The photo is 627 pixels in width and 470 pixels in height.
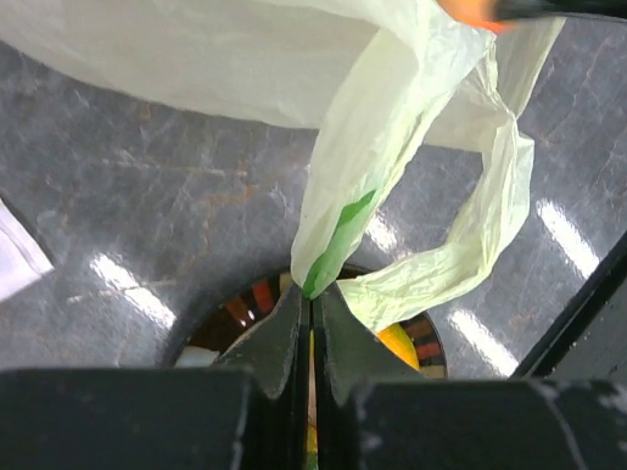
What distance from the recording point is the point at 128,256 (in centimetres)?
31.7

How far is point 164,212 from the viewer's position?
1.050ft

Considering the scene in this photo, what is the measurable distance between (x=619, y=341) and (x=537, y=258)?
5.72 inches

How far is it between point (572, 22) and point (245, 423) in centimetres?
47.6

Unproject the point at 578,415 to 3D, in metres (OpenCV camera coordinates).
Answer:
(0.018, 0.012, 0.032)

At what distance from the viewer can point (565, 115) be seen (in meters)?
0.42

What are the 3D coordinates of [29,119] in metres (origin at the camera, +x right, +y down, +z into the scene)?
(-0.171, -0.070, 0.286)

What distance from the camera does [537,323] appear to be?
44.3 centimetres

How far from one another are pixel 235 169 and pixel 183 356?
0.13 m

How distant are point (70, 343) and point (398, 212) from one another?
25.2cm

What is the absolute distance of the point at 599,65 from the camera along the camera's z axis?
42.0cm

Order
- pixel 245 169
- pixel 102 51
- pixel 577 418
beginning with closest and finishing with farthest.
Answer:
pixel 577 418
pixel 102 51
pixel 245 169

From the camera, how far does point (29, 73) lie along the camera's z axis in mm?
282

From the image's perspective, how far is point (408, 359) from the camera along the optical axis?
1.056 feet

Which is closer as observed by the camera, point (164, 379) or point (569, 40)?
point (164, 379)

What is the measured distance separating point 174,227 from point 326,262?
22.2 centimetres

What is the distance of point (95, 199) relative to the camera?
0.30m

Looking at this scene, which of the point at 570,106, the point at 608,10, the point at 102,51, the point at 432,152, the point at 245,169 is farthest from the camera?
the point at 570,106

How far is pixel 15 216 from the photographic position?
29.2 centimetres

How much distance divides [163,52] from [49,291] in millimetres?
168

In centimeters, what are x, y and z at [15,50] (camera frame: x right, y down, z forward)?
(-17.6, -10.9, 27.8)

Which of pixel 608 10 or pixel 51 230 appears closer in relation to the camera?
pixel 608 10

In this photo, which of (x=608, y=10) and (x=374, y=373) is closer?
(x=374, y=373)
